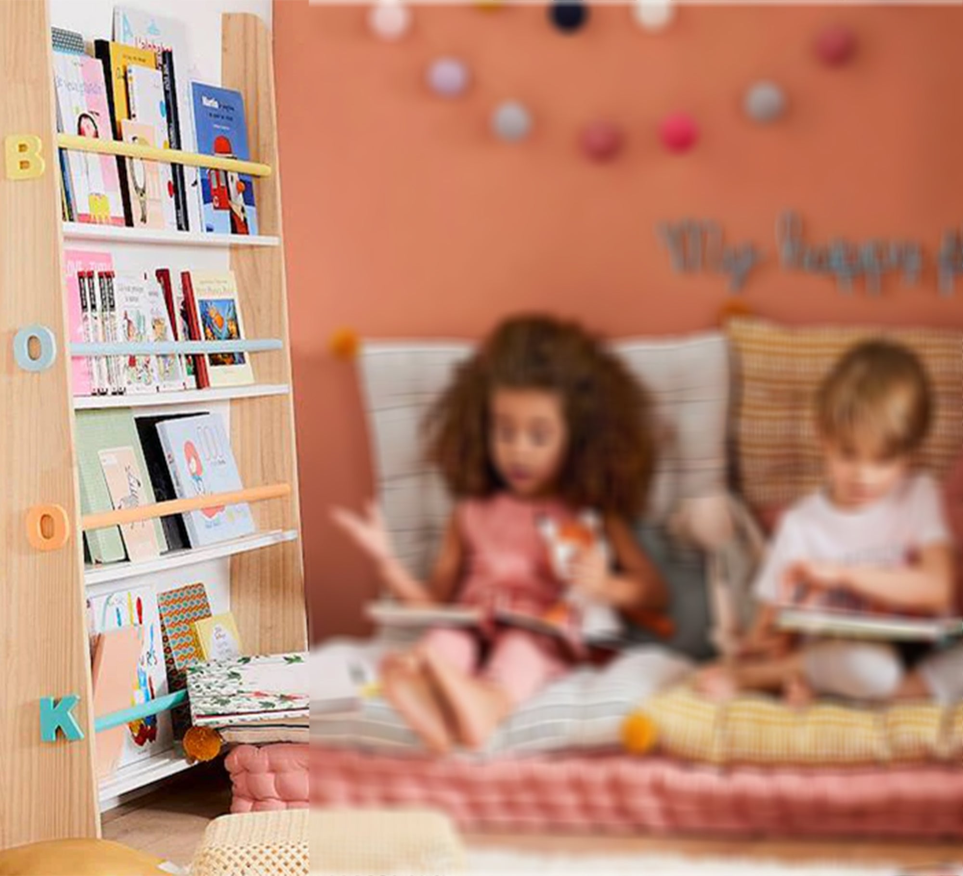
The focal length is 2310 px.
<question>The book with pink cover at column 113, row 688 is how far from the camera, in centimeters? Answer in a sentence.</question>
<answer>The range from the camera to the book with pink cover at column 113, row 688 is 338.5 centimeters.</answer>
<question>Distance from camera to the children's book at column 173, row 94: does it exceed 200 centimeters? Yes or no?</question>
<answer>Yes.</answer>
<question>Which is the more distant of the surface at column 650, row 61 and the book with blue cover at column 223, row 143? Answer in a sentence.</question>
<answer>Comparing how far the surface at column 650, row 61 and the book with blue cover at column 223, row 143 are from the camera, the farther is the book with blue cover at column 223, row 143.</answer>
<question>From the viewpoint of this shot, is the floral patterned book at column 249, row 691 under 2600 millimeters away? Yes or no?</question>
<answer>No.</answer>
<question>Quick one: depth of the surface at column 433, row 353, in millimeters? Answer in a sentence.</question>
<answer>From the viewpoint of this photo, the surface at column 433, row 353 is 1501 millimeters away.</answer>
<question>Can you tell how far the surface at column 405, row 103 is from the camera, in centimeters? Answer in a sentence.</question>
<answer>From the viewpoint of this photo, the surface at column 405, row 103 is 151.0 centimeters away.</answer>
